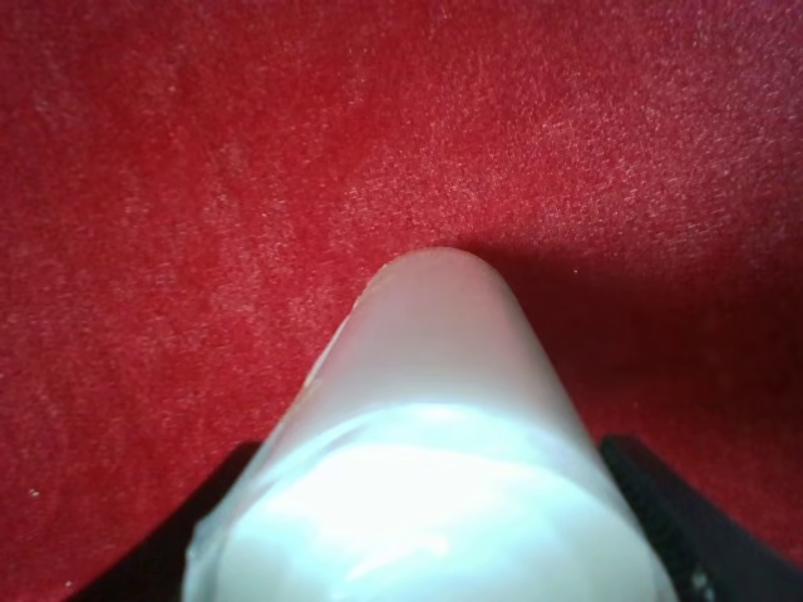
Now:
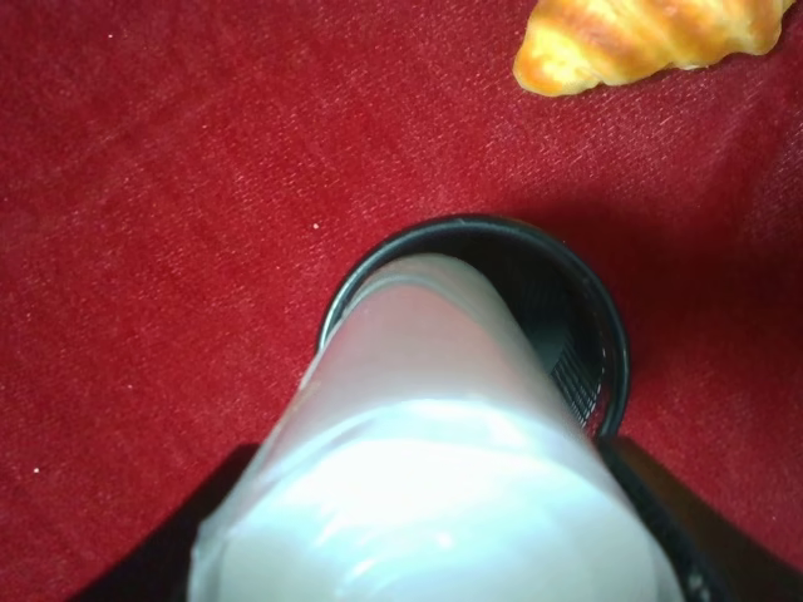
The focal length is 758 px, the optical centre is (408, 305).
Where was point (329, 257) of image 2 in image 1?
hidden
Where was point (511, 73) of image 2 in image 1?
out of view
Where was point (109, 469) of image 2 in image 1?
out of view
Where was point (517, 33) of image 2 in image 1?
out of view
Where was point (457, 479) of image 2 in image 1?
moved
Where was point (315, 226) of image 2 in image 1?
hidden
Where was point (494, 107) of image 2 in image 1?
out of view
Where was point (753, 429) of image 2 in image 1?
out of view
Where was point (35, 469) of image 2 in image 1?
out of view
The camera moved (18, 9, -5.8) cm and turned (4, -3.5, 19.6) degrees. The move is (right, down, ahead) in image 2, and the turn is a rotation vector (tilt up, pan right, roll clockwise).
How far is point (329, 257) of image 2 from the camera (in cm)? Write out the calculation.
In image 1: hidden, so can't triangulate
Estimated depth ≈ 30.8 cm
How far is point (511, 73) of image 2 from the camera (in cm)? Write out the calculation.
In image 1: out of view, so can't triangulate
Estimated depth ≈ 29.2 cm
